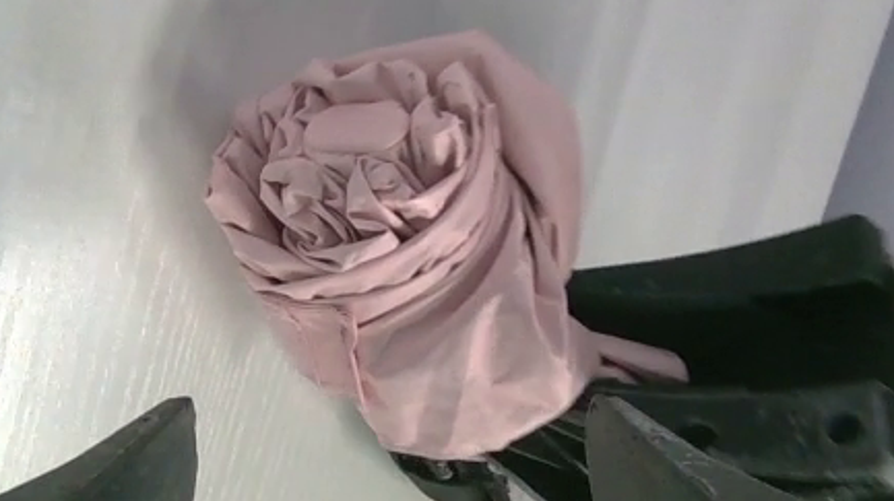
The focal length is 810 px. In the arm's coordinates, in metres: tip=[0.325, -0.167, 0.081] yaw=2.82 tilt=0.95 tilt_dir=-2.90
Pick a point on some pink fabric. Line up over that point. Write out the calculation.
Pink fabric: pixel (391, 196)
Where the gripper would land: (153, 308)
Error right in the picture ≈ 0.028 m
Error up in the picture ≈ 0.031 m
Picture right, in the arm's axes = (cos(yaw), sin(yaw)) = (cos(2.82), sin(2.82)) = (-0.949, 0.316)
Picture up, in the arm's axes = (-sin(yaw), cos(yaw)) = (-0.316, -0.949)
Move = error right · picture right + error up · picture up = 0.028 · (-0.949, 0.316) + 0.031 · (-0.316, -0.949) = (-0.036, -0.021) m
Target = tip + move = (0.325, -0.167) + (-0.036, -0.021) = (0.289, -0.188) m
Distance to move = √((-0.036)² + (-0.021)²) = 0.042 m
Lined up before moving (within 0.02 m)? 0.042 ≥ 0.02, so no
